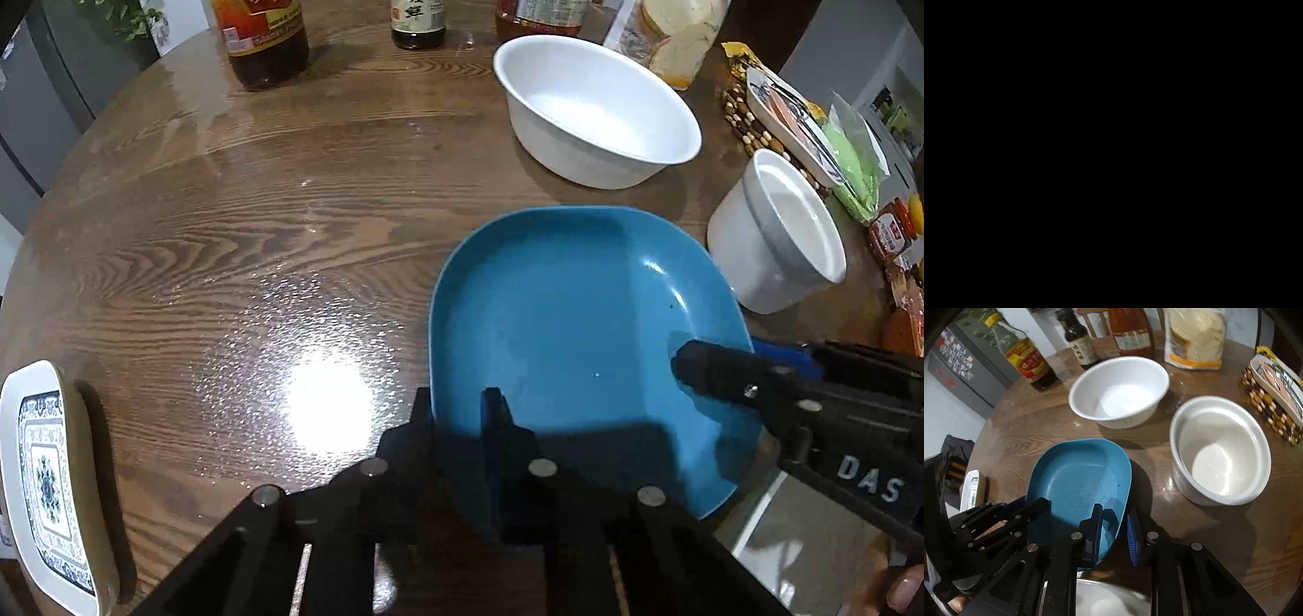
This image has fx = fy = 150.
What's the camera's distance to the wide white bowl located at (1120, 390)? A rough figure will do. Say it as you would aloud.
one hundred eighty-nine millimetres
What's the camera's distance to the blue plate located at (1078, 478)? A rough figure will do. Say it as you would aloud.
one hundred sixty millimetres
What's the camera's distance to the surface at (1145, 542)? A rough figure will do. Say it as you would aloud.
seventy-six millimetres
